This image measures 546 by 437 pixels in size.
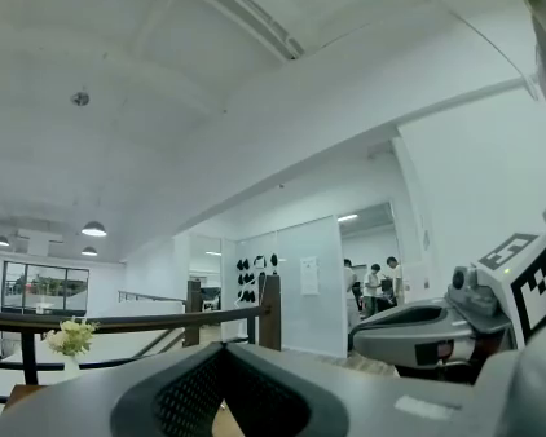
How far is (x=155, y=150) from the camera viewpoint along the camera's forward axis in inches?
116.11

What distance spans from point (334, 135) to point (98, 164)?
3.704 metres

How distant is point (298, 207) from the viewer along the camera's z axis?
3976 mm

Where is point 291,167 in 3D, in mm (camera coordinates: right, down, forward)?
(169, -445, 1758)

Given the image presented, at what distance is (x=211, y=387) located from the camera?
72mm

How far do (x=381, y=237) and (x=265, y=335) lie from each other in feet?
9.862

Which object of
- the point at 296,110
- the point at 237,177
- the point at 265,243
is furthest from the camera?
the point at 265,243

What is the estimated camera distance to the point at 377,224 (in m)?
3.627

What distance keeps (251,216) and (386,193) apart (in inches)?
109.62

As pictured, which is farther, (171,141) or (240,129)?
(171,141)

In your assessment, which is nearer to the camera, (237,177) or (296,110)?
(296,110)

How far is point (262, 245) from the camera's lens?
4.390 meters

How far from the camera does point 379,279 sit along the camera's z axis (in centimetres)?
344.5

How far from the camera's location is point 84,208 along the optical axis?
3304 mm

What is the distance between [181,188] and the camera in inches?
111.44

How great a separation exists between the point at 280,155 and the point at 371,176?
2150mm

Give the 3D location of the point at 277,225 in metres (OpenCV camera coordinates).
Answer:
(0.098, 0.147, 4.198)

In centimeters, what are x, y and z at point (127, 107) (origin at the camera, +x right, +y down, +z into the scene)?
(-185.4, -162.7, 208.2)

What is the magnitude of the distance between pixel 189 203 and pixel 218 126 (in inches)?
45.82

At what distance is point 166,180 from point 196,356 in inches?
150.51

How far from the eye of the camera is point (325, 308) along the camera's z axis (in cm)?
320.1

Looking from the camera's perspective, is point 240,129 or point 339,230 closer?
point 240,129

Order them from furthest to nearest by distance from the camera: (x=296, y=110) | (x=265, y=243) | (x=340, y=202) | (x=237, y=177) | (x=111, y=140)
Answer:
1. (x=265, y=243)
2. (x=340, y=202)
3. (x=111, y=140)
4. (x=237, y=177)
5. (x=296, y=110)
